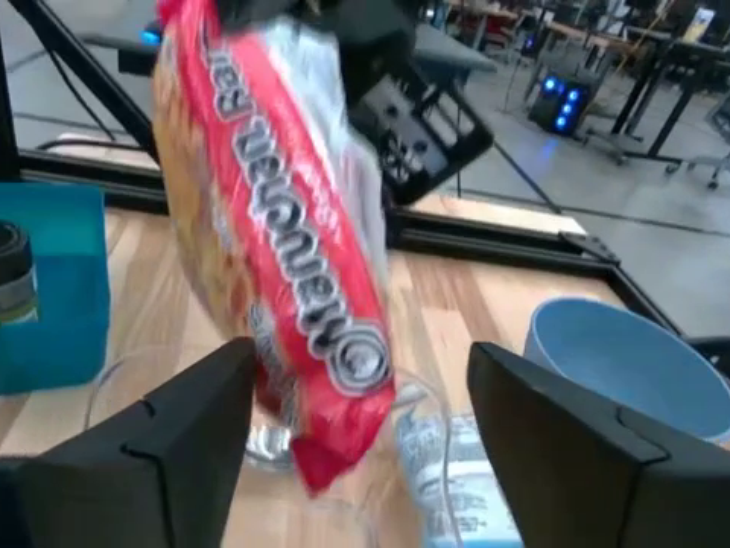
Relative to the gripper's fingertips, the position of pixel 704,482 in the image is lower.
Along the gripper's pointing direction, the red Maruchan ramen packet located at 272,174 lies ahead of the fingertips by 0.009 metres.
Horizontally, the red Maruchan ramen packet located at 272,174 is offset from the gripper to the left.
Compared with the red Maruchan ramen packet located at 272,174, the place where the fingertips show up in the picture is lower.
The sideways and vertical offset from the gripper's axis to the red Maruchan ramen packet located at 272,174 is 0.020 metres to the left and 0.039 metres up.
